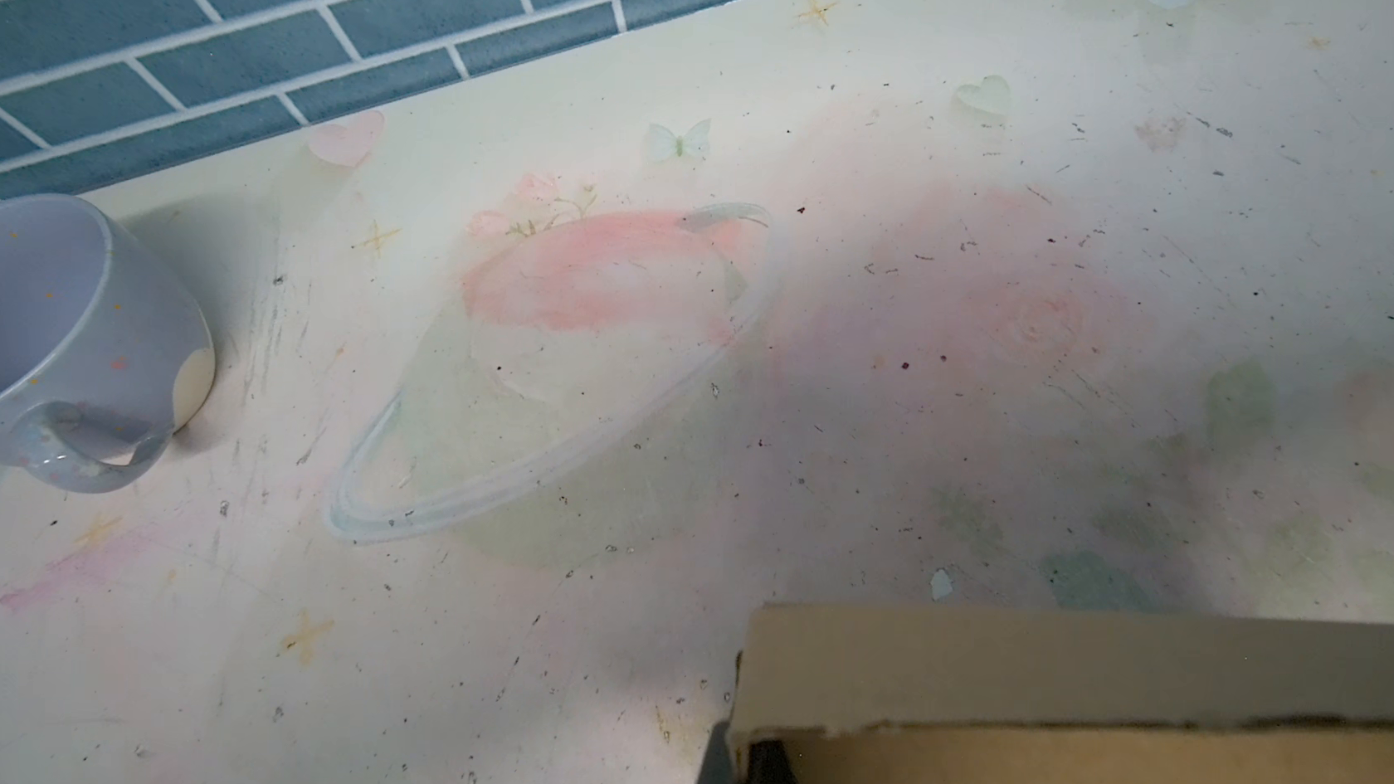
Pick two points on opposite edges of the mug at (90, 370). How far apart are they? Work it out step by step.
Actual size ≈ 13.1 cm
Opposite edges: (90, 204), (90, 492)
Size in pixels = 492 - 204 = 288 px
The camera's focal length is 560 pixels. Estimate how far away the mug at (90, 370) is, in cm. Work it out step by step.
Distance = focal length × actual size / size in pixels = 560 × 13.1 / 288 = 25.5 cm
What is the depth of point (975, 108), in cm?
35.4
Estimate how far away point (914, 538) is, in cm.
25.3
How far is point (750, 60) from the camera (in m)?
0.387
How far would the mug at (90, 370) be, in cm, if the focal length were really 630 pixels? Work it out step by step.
Distance = focal length × actual size / size in pixels = 630 × 13.1 / 288 = 28.7 cm
